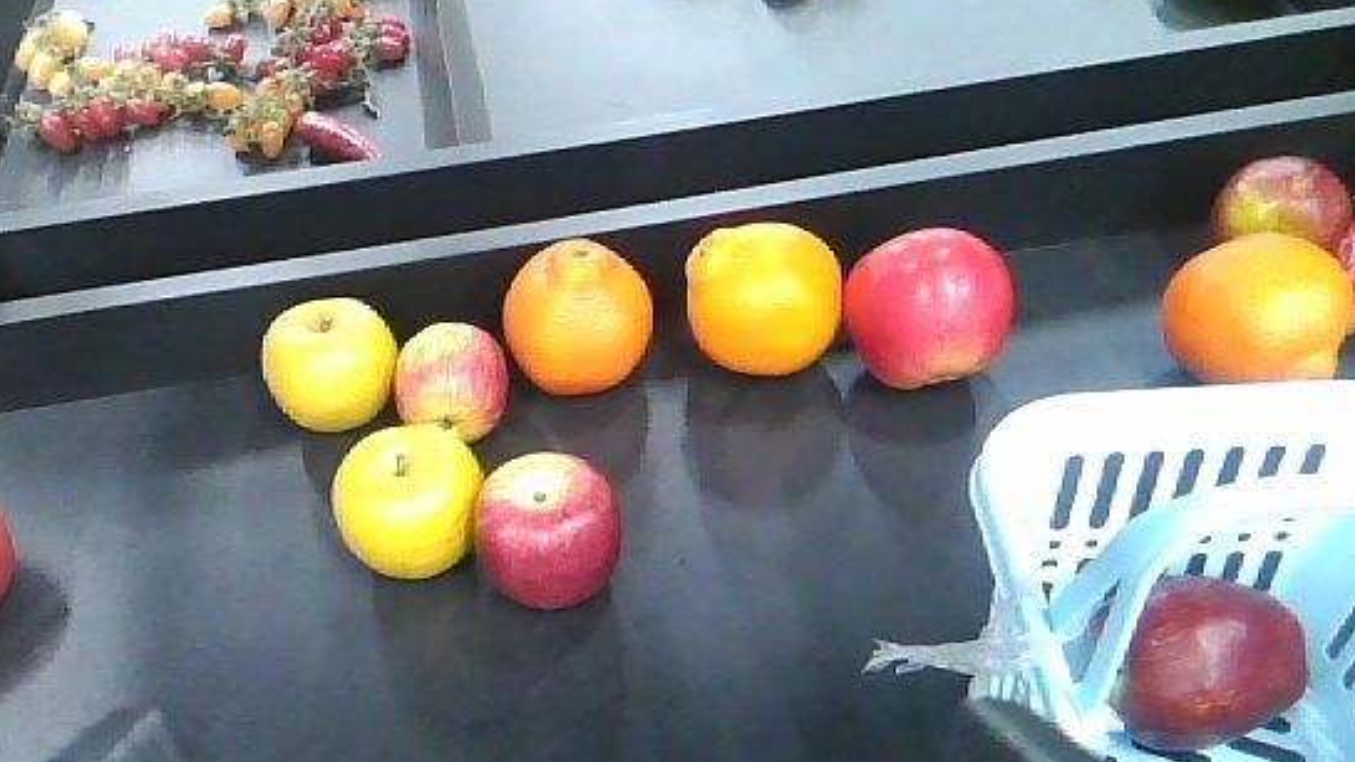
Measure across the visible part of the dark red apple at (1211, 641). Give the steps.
Real span ≈ 7.1 cm
Edge pixels: (1211, 577), (1211, 745)
Span in the image = 745 - 577 = 168 px
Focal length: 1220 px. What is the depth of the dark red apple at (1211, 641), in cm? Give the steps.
Distance = focal length * real span / span in the image = 1220 * 7.1 / 168 = 51.6 cm
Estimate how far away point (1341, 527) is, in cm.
52.8
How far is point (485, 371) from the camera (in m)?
0.708
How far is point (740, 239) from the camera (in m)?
0.719
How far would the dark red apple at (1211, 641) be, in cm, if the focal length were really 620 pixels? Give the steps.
Distance = focal length * real span / span in the image = 620 * 7.1 / 168 = 26.2 cm
